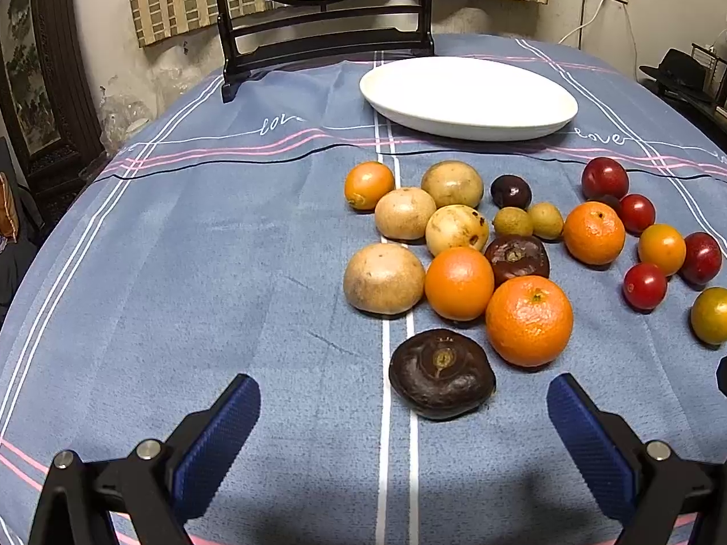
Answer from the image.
> depth of the dark brown fruit at (445, 376)
Use centimeters. Roughly is fine. Number only.
15
> Can you tell whether the dark brown fruit at (445, 376) is broader than 3 centimetres? Return a boolean.
True
> I'm trying to tell which is farther from the camera, the white plate or the blue cloth at (197, 267).
white plate
> Say how far the dark brown fruit at (445, 376) is from the blue cloth at (197, 267). Use centimeters. Roughly is fine. Number only.
19
